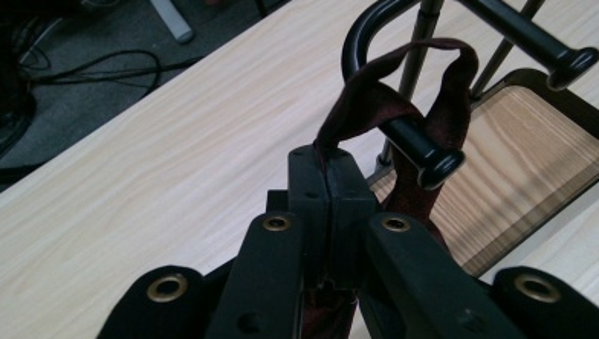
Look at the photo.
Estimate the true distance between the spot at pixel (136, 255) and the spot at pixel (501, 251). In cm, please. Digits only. 29.4
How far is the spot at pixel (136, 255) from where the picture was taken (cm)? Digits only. 28.9
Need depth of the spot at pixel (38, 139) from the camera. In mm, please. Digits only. 1185
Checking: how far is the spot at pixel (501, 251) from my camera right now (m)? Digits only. 0.237
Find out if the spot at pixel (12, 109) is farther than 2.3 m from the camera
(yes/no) no
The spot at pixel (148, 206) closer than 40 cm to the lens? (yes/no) yes
